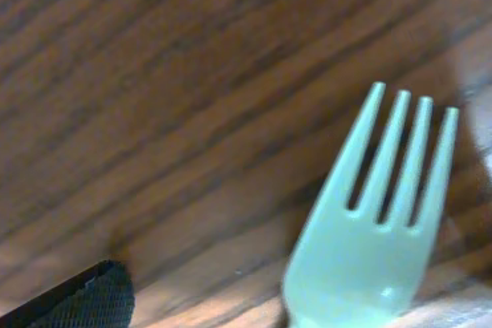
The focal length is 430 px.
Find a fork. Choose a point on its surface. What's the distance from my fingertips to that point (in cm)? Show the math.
Where the fingertips would meet: pixel (304, 284), depth ≈ 9.5 cm
Fork: pixel (357, 264), depth ≈ 9.1 cm
Ahead = object depth - fingertip depth = 9.1 - 9.5 = -0.4 cm
Right of the fingertips ≈ 1.1 cm
Down from the fingertips ≈ -0.6 cm
Straight-line distance = sqrt(ahead^2 + right^2 + down^2) = sqrt((-0.4)^2 + 1.1^2 + (-0.6)^2) = 1.3 cm
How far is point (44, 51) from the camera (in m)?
0.083
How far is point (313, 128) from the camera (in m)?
0.088
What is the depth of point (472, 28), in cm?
8.2
